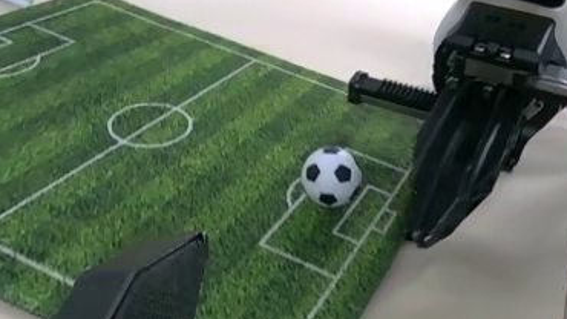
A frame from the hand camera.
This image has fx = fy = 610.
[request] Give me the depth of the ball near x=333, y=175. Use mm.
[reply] I'd say 230 millimeters.
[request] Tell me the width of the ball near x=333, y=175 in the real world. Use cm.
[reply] My estimate is 2.3 centimeters.
